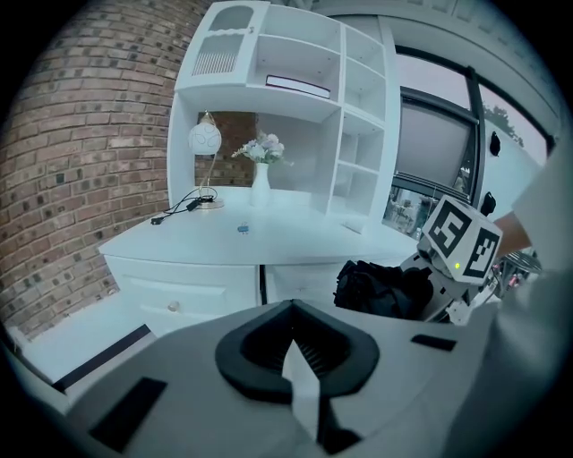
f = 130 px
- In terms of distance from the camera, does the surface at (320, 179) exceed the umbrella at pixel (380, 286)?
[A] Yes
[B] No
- A
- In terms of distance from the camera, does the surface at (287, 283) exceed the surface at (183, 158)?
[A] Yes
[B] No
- B
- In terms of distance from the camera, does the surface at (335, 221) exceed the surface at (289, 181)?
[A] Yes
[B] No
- B
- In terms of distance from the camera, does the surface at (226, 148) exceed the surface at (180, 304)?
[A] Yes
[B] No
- A
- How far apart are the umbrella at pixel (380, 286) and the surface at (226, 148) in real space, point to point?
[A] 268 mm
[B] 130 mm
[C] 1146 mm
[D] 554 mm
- C
